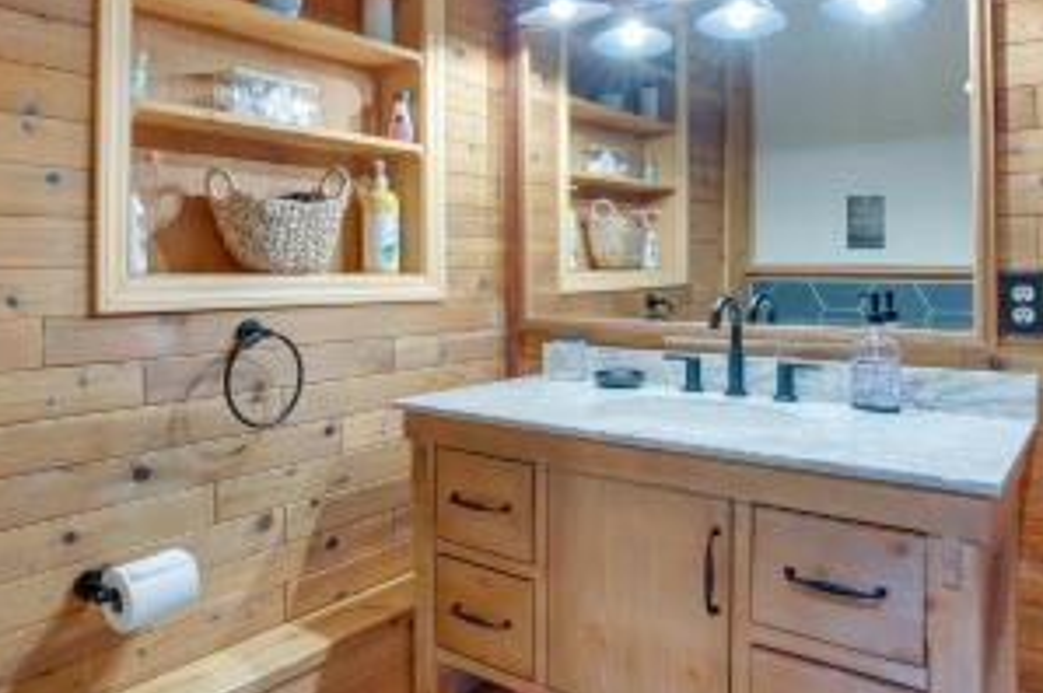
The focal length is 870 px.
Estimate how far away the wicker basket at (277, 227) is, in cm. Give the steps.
Edge pixels: (204, 194), (351, 194)
Physical size ~ 31.9 cm
Size in the image = 351 - 204 = 147 px
Depth = focal length * physical size / size in the image = 870 * 31.9 / 147 = 188.8 cm
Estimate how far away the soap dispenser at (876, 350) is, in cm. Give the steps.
Edge pixels: (878, 288), (877, 412)
Physical size ~ 26.4 cm
Size in the image = sqrt((878 - 877)**2 + (412 - 288)**2) = 124 px
Depth = focal length * physical size / size in the image = 870 * 26.4 / 124 = 185.2 cm
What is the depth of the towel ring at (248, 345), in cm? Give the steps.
Edge pixels: (256, 317), (256, 430)
Physical size ~ 24.1 cm
Size in the image = 430 - 317 = 113 px
Depth = focal length * physical size / size in the image = 870 * 24.1 / 113 = 185.5 cm
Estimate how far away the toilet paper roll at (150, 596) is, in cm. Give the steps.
Edge pixels: (99, 607), (201, 574)
Physical size ~ 18.8 cm
Size in the image = sqrt((201 - 99)**2 + (607 - 574)**2) = 107 px
Depth = focal length * physical size / size in the image = 870 * 18.8 / 107 = 152.9 cm
